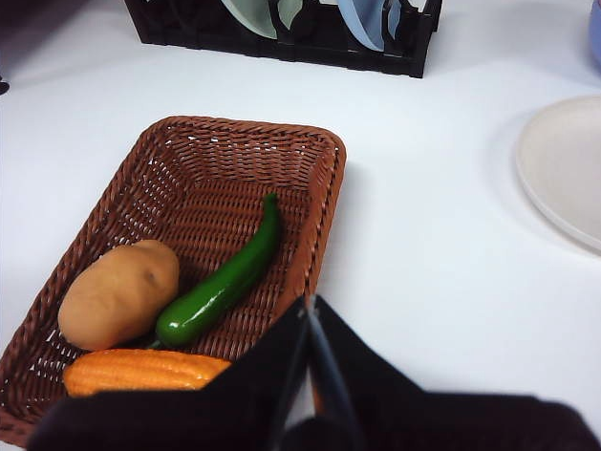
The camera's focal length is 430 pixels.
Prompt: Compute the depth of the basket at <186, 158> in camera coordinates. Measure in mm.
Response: 434 mm

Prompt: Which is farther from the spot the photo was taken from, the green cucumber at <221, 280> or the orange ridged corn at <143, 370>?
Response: the green cucumber

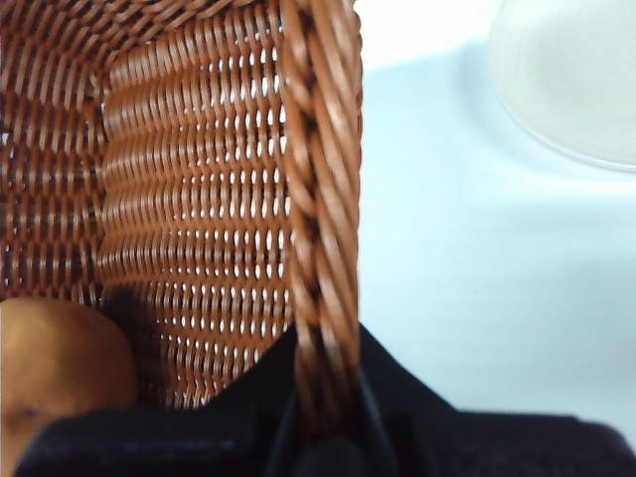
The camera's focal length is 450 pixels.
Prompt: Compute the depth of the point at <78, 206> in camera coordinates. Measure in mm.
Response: 234 mm

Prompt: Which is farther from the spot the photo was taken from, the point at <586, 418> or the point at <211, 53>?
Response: the point at <586, 418>

